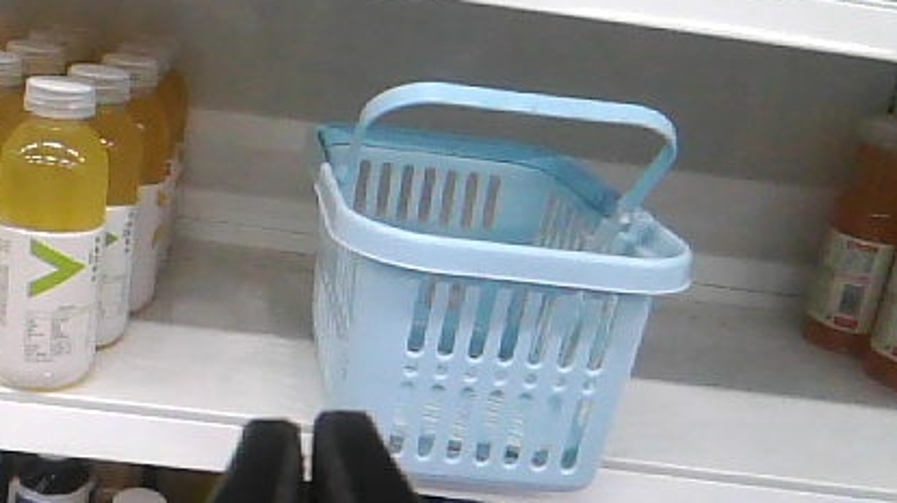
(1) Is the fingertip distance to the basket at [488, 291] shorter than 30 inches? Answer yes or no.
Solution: Yes
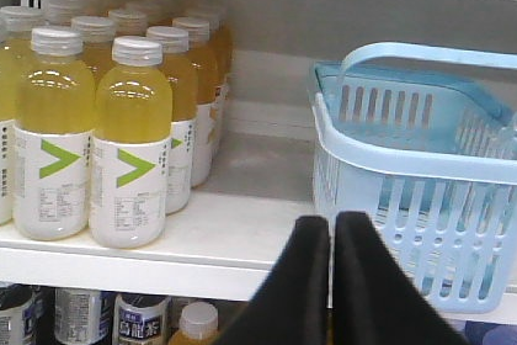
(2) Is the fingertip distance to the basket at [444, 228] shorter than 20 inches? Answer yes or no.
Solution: Yes
